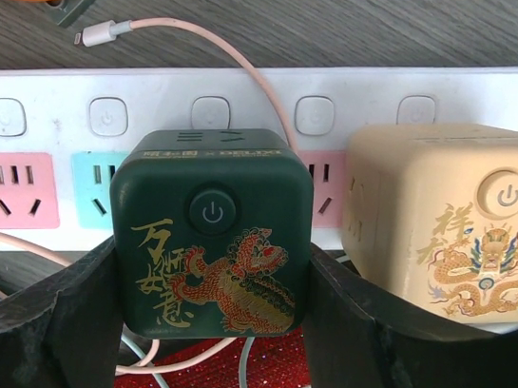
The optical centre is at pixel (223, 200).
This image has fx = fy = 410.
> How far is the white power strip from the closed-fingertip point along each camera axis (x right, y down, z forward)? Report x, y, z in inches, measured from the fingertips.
(-2.5, -2.0, 0.7)
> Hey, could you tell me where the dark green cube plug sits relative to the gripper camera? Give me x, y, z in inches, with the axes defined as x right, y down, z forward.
(-0.1, -0.1, 4.4)
